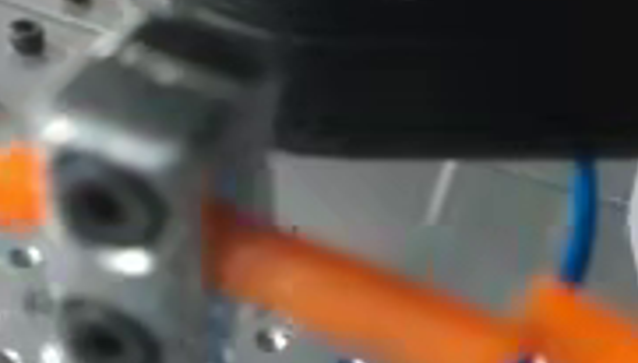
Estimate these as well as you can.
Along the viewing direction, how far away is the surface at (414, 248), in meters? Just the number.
0.278
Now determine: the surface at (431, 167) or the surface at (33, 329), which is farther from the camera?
surface at (431, 167)
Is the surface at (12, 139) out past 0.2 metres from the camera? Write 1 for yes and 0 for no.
1
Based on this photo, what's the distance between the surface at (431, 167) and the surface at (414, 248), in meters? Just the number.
0.034
